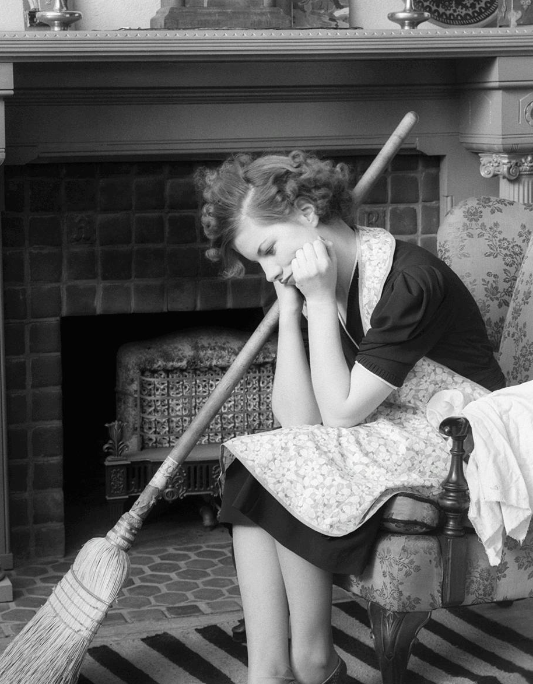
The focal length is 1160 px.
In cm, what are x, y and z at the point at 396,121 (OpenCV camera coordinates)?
(33, -55, 292)

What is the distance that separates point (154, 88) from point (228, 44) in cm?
27

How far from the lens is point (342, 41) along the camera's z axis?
102 inches

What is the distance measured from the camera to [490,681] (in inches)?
86.1

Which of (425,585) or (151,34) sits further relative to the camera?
(151,34)

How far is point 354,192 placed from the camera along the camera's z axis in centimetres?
228

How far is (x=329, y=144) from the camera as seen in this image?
290 centimetres

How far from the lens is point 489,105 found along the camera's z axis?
2.82 m

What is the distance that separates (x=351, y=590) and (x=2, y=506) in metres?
1.13

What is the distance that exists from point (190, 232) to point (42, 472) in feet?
2.33

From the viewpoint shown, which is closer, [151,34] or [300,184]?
[300,184]

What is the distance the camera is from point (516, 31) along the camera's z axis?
8.90ft

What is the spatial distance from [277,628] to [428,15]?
1.59 metres

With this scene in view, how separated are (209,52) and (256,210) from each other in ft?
2.43

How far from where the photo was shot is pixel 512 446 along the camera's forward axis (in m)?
1.91

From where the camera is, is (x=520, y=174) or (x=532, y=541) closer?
(x=532, y=541)

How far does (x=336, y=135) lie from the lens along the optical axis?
290cm

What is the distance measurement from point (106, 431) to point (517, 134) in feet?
4.72

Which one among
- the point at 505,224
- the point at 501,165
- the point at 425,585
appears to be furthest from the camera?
the point at 501,165

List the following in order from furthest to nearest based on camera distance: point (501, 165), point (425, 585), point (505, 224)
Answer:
point (501, 165)
point (505, 224)
point (425, 585)

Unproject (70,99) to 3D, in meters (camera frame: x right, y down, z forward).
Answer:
(-0.46, -0.56, 2.71)

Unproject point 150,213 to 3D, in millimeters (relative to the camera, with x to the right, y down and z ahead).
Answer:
(-289, -320, 2902)

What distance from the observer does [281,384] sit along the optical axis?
6.76 feet
